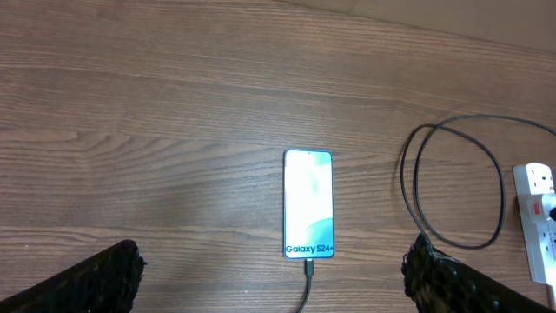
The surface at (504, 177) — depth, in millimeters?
roughly 517 mm
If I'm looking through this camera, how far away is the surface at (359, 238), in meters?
roughly 0.431 m
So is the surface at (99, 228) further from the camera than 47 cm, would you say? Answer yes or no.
no
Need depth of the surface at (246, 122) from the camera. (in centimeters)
roughly 42.5 cm
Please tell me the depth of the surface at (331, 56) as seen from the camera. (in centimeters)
roughly 48.1 cm
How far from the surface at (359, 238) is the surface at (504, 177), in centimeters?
roughly 31.9 cm
